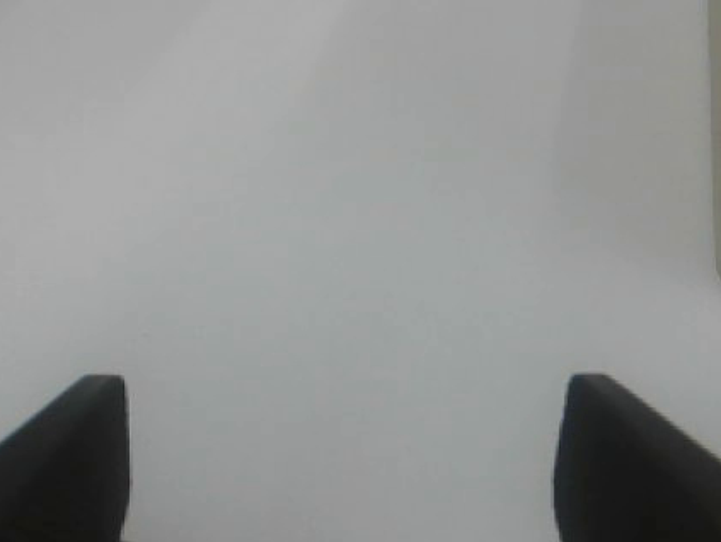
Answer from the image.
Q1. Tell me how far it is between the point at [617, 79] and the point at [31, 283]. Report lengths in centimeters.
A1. It's about 36.9 centimeters.

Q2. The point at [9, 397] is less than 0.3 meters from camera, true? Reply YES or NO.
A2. NO

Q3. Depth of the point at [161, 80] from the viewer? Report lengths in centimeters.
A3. It's roughly 53.5 centimeters from the lens.

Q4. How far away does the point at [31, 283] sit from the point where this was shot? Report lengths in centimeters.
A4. It's roughly 44.0 centimeters from the lens.

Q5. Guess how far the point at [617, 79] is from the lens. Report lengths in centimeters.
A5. Maybe 53.7 centimeters.

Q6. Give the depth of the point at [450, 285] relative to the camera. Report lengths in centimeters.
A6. Approximately 44.1 centimeters.

